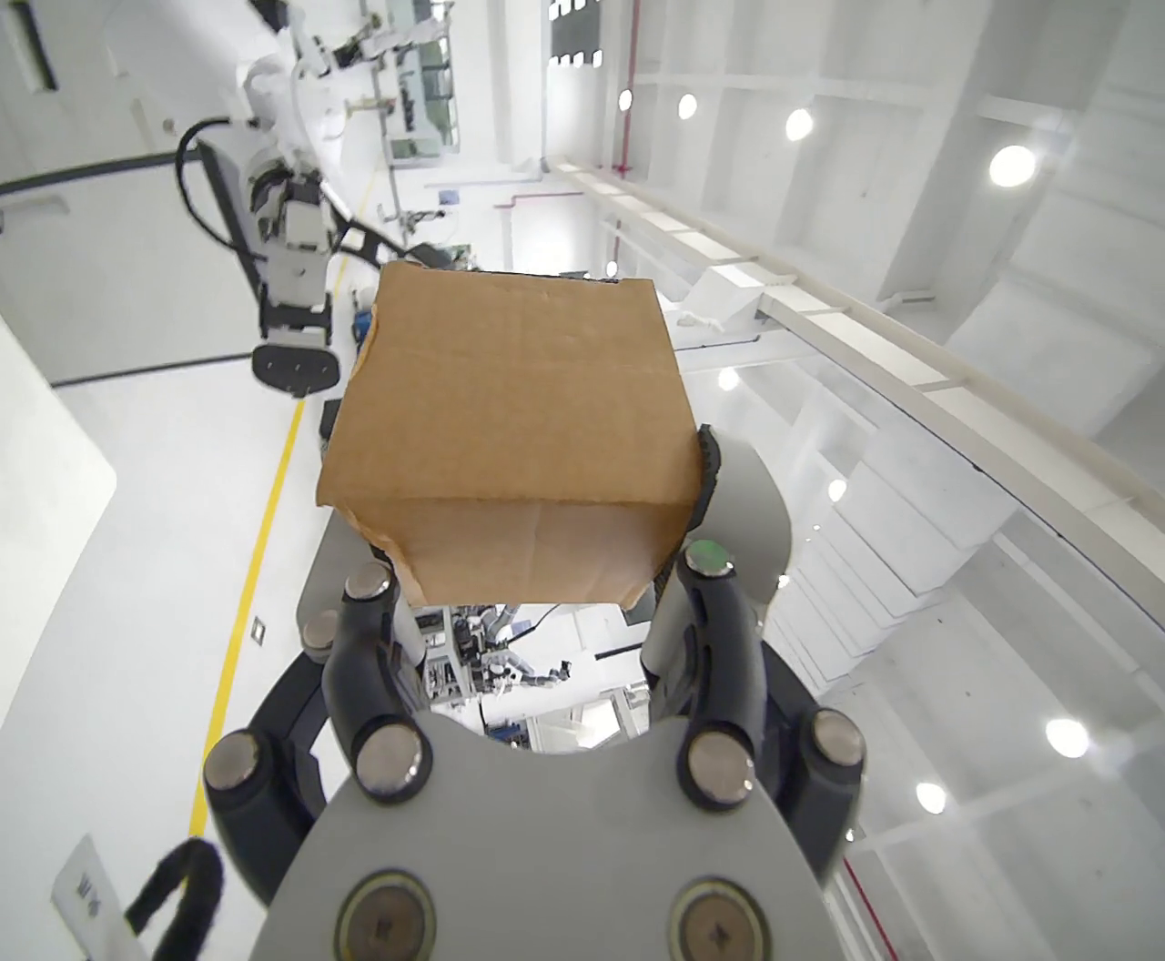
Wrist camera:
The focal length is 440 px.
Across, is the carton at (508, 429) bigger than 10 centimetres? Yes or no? no
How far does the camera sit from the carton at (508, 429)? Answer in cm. roughly 9.6 centimetres
